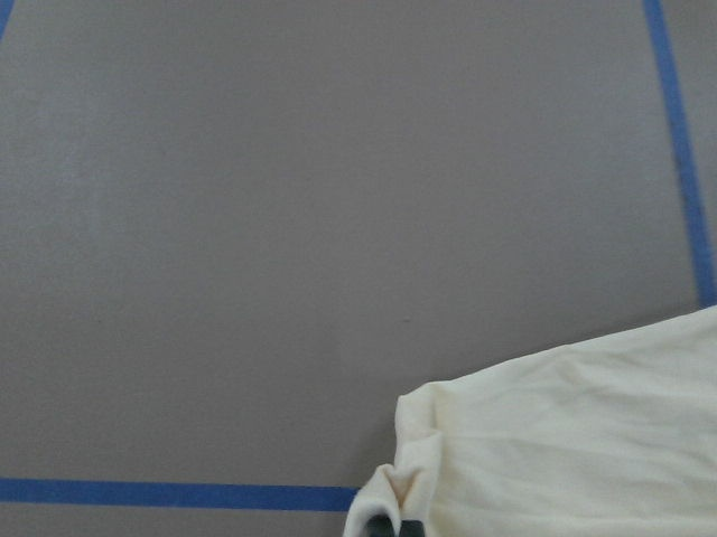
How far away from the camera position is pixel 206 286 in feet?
0.850

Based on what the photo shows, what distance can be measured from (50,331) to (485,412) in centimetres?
21.0

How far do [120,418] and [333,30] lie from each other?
0.794ft

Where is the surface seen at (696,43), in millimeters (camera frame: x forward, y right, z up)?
(297, 193, 131)

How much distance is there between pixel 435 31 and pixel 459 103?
52 millimetres

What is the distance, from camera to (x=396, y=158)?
0.916 ft

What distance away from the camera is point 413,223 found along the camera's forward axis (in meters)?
0.266

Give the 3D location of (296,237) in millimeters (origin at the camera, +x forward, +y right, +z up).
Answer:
(266, -32, 17)

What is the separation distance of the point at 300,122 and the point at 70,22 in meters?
0.166

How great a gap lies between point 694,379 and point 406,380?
0.125 metres

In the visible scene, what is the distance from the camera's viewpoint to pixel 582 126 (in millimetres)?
281

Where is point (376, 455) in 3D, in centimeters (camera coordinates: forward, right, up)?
(22.9, 0.8, -8.1)

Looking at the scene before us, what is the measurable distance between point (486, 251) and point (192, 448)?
0.167m

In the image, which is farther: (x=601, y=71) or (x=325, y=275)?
(x=601, y=71)

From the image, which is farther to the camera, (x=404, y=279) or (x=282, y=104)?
(x=282, y=104)

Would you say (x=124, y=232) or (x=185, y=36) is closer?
(x=124, y=232)

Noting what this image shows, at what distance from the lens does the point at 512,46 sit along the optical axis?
11.84 inches

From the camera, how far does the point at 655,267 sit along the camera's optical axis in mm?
253

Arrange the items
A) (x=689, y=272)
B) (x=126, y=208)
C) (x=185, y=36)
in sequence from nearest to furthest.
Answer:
(x=689, y=272), (x=126, y=208), (x=185, y=36)

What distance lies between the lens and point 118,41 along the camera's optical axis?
1.032ft

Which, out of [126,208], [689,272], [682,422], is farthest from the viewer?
[126,208]

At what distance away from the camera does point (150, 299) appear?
0.847ft

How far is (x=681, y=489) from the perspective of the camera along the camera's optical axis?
0.215 m
